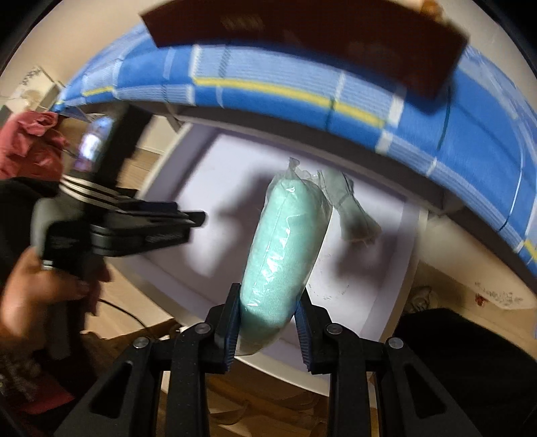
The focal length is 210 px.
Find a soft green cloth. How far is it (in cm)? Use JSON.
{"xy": [297, 211], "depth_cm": 8.5}
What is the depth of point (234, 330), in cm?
8.3
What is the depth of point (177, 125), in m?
0.33
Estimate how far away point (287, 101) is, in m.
0.12
